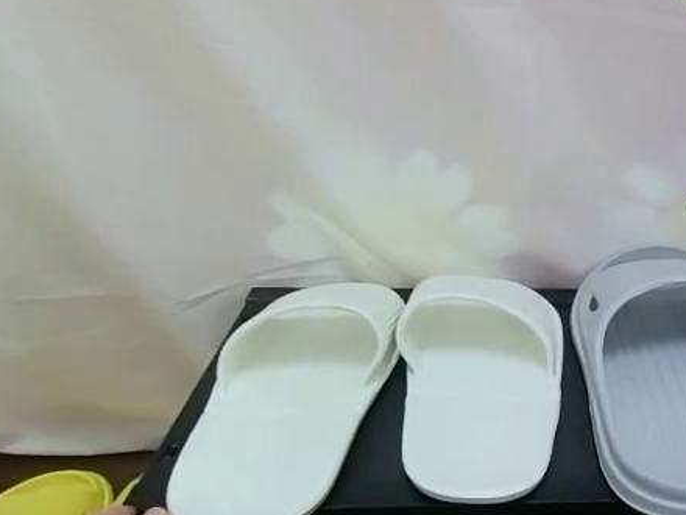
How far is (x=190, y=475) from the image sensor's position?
375 millimetres

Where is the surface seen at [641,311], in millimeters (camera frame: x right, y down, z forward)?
(197, 36, 461)

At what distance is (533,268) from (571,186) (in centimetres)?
8.0

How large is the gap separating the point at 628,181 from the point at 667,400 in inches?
7.09

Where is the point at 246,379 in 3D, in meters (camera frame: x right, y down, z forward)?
(-0.055, 0.079, 0.447)

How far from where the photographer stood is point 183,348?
0.57m

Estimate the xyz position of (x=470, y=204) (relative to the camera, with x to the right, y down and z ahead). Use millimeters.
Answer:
(86, -43, 510)

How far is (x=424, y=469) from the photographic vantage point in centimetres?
35.1

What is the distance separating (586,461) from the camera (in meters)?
0.35

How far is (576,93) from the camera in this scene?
43.6cm

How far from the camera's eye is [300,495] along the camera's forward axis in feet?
1.15

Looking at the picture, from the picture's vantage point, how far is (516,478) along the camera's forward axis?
1.117 feet

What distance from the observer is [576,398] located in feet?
1.30

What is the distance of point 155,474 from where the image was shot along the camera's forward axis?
387 millimetres
